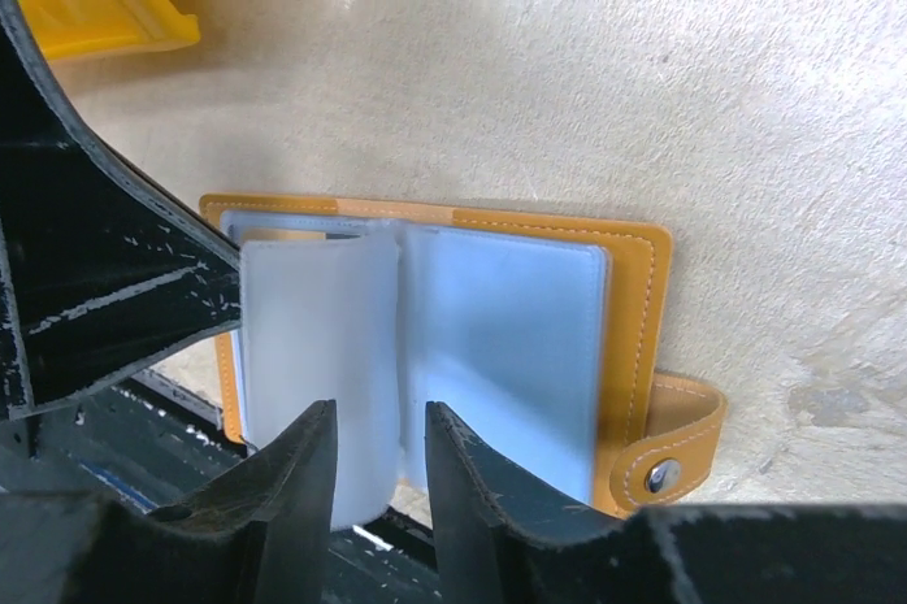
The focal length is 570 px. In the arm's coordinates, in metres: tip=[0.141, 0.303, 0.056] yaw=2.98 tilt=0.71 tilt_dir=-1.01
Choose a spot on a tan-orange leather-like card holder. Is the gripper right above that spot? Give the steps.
Tan-orange leather-like card holder: at (660, 409)
Going straight down, the gripper lands at: (439, 371)
Error right in the image ~ 0.064 m
Error up in the image ~ -0.001 m
Image right, in the arm's axes = (cos(yaw), sin(yaw)) = (cos(2.98), sin(2.98)) = (-0.987, 0.161)
Image up, in the arm's axes = (-sin(yaw), cos(yaw)) = (-0.161, -0.987)
Move = error right * image right + error up * image up = 0.064 * (-0.987, 0.161) + (-0.001) * (-0.161, -0.987) = (-0.063, 0.011) m
New position = tip + move = (0.141, 0.303) + (-0.063, 0.011) = (0.078, 0.314) m
Length of the move = sqrt((-0.063)**2 + 0.011**2) = 0.064 m
Lined up (within 0.02 m)? 0.064 >= 0.02, so no
